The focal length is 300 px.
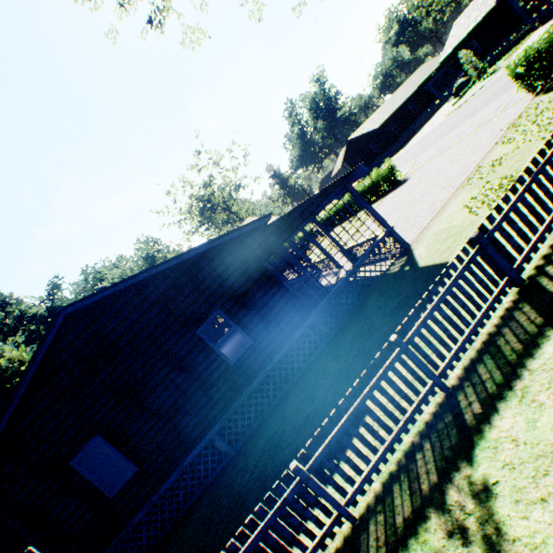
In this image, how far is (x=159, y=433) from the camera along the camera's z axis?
8.87m

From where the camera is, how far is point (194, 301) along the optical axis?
31.2 feet

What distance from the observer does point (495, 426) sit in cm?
399

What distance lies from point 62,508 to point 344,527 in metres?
8.37

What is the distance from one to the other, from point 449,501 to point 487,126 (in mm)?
18488

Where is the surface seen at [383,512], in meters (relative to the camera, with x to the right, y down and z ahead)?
(1.52, 3.35, 4.22)

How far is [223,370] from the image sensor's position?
373 inches

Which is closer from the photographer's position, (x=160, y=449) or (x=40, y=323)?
(x=160, y=449)

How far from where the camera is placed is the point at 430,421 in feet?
15.8

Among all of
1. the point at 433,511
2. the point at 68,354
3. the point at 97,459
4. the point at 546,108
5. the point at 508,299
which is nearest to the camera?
the point at 433,511

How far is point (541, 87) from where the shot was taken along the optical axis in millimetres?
13462

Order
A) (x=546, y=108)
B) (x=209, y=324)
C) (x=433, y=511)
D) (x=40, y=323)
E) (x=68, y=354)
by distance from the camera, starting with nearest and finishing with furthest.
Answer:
1. (x=433, y=511)
2. (x=68, y=354)
3. (x=546, y=108)
4. (x=209, y=324)
5. (x=40, y=323)

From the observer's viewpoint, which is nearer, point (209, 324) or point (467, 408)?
point (467, 408)

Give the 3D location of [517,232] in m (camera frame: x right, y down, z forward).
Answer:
(4.52, -0.82, 5.76)

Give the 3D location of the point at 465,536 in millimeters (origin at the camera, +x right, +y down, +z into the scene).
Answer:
(2092, 2884, 3313)

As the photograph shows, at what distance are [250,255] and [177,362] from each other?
4.15 meters

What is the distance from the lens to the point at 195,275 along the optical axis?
31.5ft

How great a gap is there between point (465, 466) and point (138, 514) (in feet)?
29.8

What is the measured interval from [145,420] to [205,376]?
214 cm

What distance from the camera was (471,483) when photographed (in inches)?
145

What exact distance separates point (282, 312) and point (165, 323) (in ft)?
12.4

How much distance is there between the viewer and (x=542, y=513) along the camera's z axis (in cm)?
300

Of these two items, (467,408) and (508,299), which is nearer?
(467,408)
